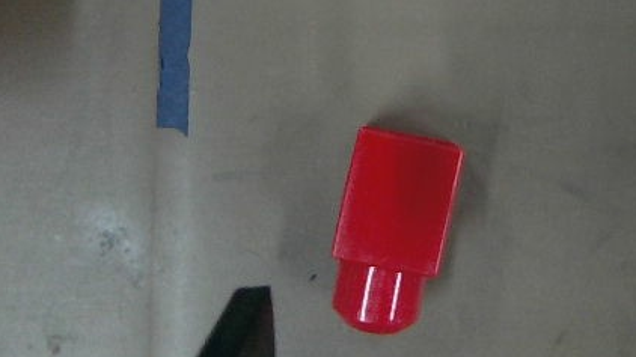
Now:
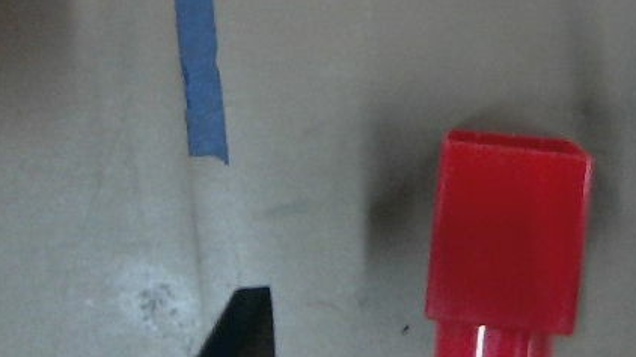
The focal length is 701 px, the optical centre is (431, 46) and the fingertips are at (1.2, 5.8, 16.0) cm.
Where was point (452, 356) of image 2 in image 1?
[348, 288]
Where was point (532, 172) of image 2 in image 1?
[421, 158]
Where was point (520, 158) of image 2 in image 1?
[413, 147]
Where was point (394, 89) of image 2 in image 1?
[325, 91]
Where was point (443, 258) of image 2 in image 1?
[349, 214]
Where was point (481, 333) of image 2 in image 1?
[371, 272]
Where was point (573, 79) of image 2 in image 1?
[462, 97]
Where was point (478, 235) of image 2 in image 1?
[377, 199]
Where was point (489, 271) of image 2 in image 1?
[382, 226]
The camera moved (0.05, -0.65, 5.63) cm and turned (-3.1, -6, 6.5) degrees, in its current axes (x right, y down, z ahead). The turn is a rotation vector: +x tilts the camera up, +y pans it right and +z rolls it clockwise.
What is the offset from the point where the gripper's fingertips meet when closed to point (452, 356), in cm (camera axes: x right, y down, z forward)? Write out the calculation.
In image 1: (348, 288)
Lens distortion: small
With the camera's turn undone = (348, 288) rotated by (3.1, 6, -6.5) degrees = (448, 249)
Parallax in y = 249 − 356 = -107 px
Pixels from centre = 249 − 46 = 203 px
Depth = (focal length × move down − pixels from centre × move ahead) / parallax = (701 × (-0.65) − 203 × 5.63) / (-107) = (-455.65 − 1142.89) / (-107) = -1598.54 / (-107) = 14.9 cm
Right of the camera = (x − centre x) × depth / focal length = (452 − 431) × 14.9 / 701 = 0.4 cm
Down from the camera = (y − centre y) × depth / focal length = (356 − 46) × 14.9 / 701 = 6.6 cm
From the fingertips = (right, down, depth) − fingertips = (0.4, 6.6, 14.9) − (1.2, 5.8, 16.0) = (-0.8, 0.8, -1.1) cm
Would the fingertips close on that exact spot? yes
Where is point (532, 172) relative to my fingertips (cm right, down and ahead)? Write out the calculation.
In image 1: (421, 158)
Lens distortion: small
With the camera's turn undone = (421, 158) rotated by (3.1, 6, -6.5) degrees = (505, 116)
Parallax in y = 116 − 172 = -56 px
Pixels from centre = 116 − 46 = 70 px
Depth = (focal length × move down − pixels from centre × move ahead) / parallax = (701 × (-0.65) − 70 × 5.63) / (-56) = (-455.65 − 394.1) / (-56) = -849.75 / (-56) = 15.2 cm
Right of the camera = (x − centre x) × depth / focal length = (532 − 431) × 15.2 / 701 = 2.2 cm
Down from the camera = (y − centre y) × depth / focal length = (172 − 46) × 15.2 / 701 = 2.7 cm
From the fingertips = (right, down, depth) − fingertips = (2.2, 2.7, 15.2) − (1.2, 5.8, 16.0) = (1.0, -3.1, -0.8) cm
Would the fingertips close on that exact spot? no
